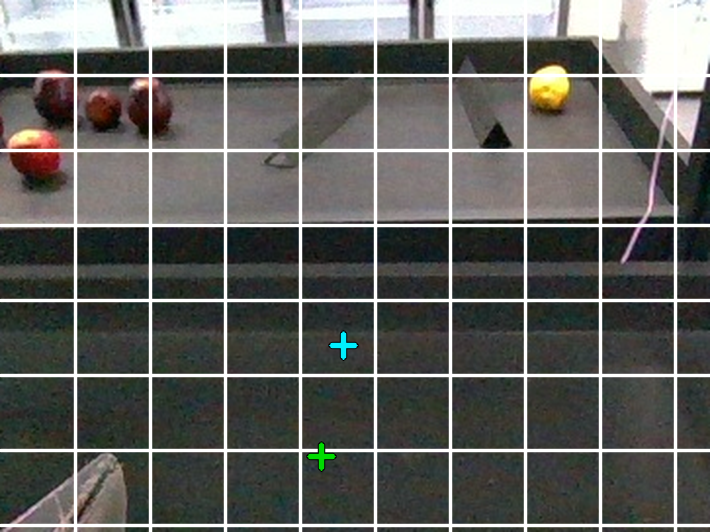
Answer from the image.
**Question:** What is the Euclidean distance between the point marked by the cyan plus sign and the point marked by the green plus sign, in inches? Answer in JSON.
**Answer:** {"result_in": 6.5}

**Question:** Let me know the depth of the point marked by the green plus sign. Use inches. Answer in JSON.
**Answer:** {"result_in": 26.4}

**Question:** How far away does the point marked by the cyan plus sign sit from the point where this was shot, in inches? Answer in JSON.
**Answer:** {"result_in": 32.0}

